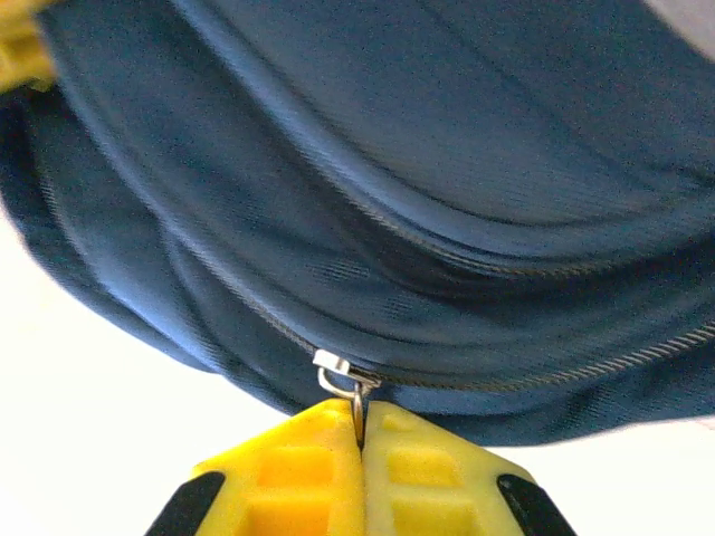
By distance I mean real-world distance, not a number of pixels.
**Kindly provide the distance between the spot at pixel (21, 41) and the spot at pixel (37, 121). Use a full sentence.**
The spot at pixel (21, 41) and the spot at pixel (37, 121) are 3.4 cm apart.

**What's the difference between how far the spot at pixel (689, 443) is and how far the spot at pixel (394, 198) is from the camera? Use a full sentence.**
The depth offset of the spot at pixel (689, 443) relative to the spot at pixel (394, 198) is 6.2 cm.

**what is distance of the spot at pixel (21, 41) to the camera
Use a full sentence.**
The camera's distance to the spot at pixel (21, 41) comes out to 11.5 cm.

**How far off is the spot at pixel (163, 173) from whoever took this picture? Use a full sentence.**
The camera's distance to the spot at pixel (163, 173) comes out to 11.0 cm.

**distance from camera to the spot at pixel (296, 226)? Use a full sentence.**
By my estimate, the spot at pixel (296, 226) is 11.1 cm from the camera.

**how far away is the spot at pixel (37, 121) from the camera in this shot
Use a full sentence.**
The image puts the spot at pixel (37, 121) at a depth of 14.3 cm.

